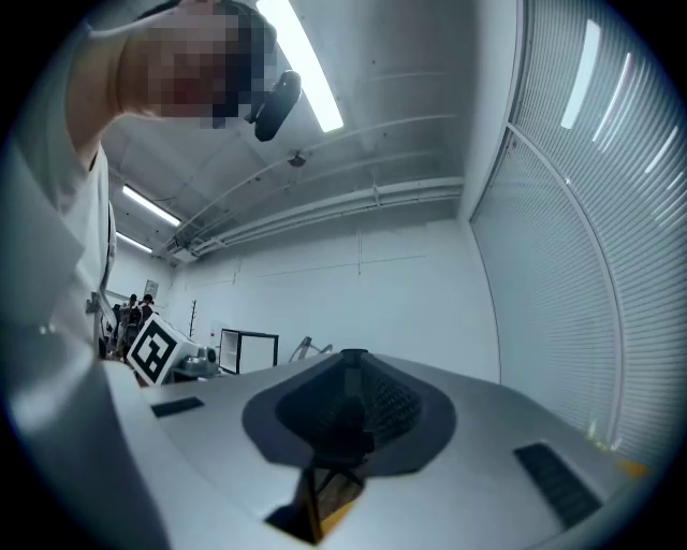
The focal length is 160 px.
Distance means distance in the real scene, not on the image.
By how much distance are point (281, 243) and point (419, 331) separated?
2.520 m

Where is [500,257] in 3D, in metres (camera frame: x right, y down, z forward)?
(1.263, -0.132, 1.061)

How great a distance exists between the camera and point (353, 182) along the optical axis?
2.515m

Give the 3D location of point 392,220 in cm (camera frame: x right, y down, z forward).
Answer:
(60.4, -74.5, 220.3)

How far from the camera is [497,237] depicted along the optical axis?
1074mm

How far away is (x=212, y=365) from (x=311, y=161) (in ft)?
9.553

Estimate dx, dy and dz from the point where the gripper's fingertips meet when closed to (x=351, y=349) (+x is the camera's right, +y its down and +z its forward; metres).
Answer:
(0.023, 0.716, 1.423)

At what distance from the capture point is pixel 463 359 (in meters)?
1.308

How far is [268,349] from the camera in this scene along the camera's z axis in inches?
58.43

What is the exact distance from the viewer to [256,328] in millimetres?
2220

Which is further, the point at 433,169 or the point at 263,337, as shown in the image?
the point at 433,169

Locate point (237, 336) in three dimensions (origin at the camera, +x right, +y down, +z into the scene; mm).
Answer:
(-1155, 657, 1408)

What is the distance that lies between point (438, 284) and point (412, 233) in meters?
0.750

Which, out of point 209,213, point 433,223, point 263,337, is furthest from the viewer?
point 209,213

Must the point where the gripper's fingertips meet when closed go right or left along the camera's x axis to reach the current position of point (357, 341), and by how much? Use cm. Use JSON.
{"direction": "right", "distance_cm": 9.8}

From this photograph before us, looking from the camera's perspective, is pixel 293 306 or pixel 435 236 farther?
pixel 293 306

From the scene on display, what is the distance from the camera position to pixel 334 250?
229.6 cm

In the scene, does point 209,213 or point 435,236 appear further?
point 209,213

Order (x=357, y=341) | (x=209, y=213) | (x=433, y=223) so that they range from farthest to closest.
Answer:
(x=209, y=213) → (x=433, y=223) → (x=357, y=341)

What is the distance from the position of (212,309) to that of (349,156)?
3873 mm

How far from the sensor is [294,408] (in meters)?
0.061

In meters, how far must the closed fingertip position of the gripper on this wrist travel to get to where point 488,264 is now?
1.767

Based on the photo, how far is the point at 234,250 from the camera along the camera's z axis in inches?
124.41

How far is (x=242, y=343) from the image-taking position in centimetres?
139.5

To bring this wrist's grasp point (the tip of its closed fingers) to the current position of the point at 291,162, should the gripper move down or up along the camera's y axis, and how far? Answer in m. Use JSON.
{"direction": "up", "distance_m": 1.187}

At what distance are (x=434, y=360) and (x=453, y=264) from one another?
1082 millimetres

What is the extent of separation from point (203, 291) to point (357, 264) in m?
3.726
